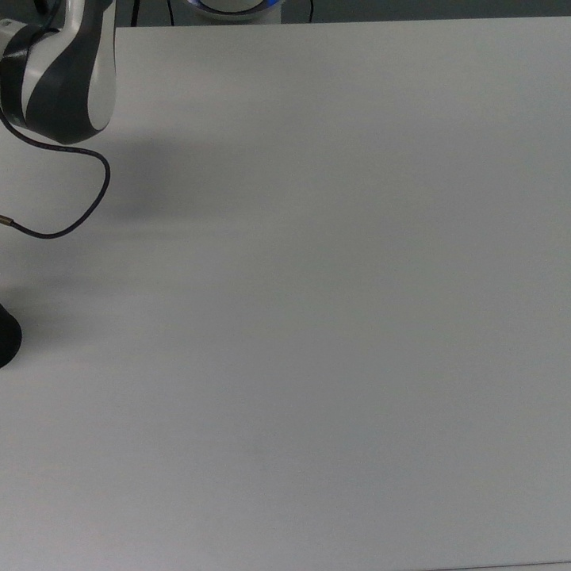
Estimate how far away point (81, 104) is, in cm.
65.5
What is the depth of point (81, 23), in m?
0.65
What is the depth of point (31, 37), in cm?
65.2
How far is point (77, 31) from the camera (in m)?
0.65
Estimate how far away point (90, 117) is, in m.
0.67
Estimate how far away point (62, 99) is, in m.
0.64
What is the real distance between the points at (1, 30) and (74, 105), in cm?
9.6
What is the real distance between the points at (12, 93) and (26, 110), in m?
0.02
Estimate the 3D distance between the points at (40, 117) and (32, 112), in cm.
0.9
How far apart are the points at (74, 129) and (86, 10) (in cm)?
10.8
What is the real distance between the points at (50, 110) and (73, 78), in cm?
3.8
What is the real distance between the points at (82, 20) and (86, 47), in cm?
2.6
